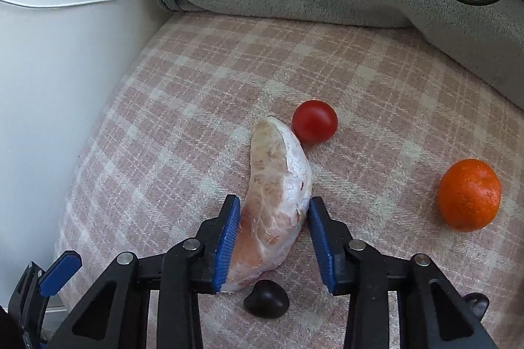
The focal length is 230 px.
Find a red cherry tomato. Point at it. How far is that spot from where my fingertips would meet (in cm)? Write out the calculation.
Where the fingertips would meet: pixel (273, 207), depth ≈ 12.9 cm
Red cherry tomato: pixel (315, 121), depth ≈ 11.9 cm
Forward = object depth − fingertip depth = 11.9 − 12.9 = -1.0 cm
Right of the fingertips ≈ 2.3 cm
Down from the fingertips ≈ -4.9 cm
Total distance = √(forward² + right² + down²) = √((-1.0)² + 2.3² + (-4.9)²) = 5.5 cm
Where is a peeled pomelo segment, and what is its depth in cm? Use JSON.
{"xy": [274, 208], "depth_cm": 10.6}
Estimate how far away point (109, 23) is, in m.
0.170
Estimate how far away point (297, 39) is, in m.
0.159
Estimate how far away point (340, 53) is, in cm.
14.7
